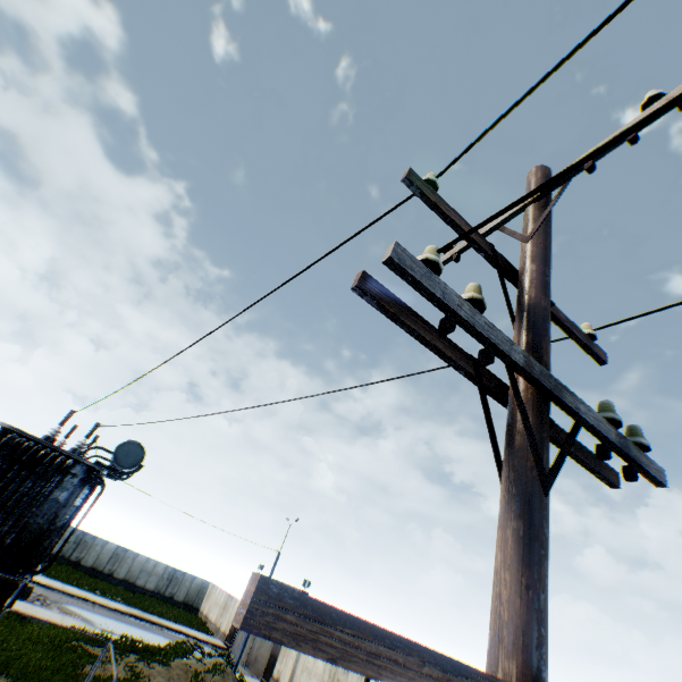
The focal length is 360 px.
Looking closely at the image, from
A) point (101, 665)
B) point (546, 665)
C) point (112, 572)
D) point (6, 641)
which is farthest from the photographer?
point (112, 572)

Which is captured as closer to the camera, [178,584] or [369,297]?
[369,297]

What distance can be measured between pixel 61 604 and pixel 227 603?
17166 millimetres

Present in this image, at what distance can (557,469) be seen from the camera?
5.94 ft

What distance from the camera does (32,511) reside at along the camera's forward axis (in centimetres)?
856

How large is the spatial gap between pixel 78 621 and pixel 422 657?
3153 cm

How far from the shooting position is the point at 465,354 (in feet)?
6.87

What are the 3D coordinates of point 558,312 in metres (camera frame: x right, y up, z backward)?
(1.78, 0.23, -2.95)

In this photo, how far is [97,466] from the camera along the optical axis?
9923 mm

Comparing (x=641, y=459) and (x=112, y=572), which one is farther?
(x=112, y=572)

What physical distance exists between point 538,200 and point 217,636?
46.1 metres

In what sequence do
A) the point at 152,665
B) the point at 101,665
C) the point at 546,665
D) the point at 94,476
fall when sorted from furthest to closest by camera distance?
the point at 152,665 → the point at 101,665 → the point at 94,476 → the point at 546,665

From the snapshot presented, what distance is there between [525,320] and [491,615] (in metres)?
1.64

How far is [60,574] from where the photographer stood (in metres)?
32.3

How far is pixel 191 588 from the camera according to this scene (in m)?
43.5

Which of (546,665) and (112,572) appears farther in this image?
(112,572)

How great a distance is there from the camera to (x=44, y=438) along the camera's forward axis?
32.0ft

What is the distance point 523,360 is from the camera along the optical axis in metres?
1.91

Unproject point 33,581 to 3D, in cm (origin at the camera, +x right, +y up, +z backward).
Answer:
(-2342, -1836, -2752)

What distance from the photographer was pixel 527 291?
8.24 ft

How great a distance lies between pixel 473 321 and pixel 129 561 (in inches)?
2097

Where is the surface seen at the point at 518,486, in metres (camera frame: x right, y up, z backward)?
(0.85, -0.69, -1.72)

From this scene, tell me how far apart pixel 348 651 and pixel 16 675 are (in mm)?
20283
